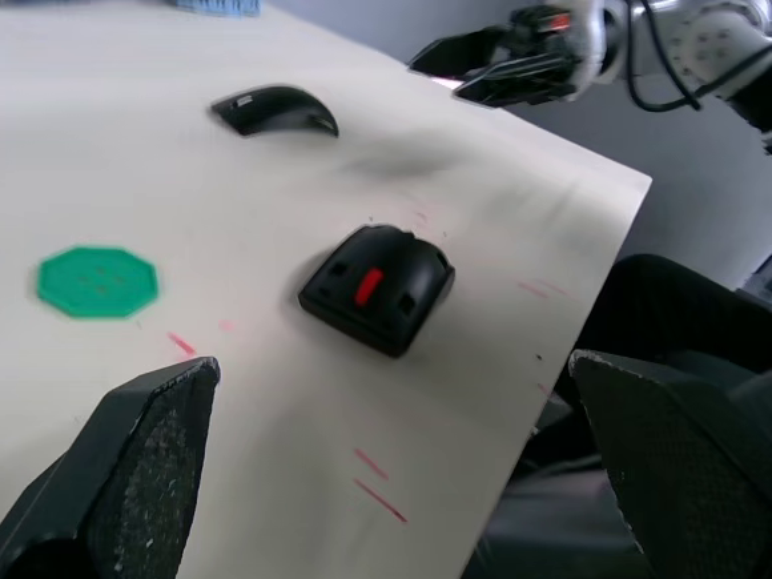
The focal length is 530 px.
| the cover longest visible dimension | 100 millimeters |
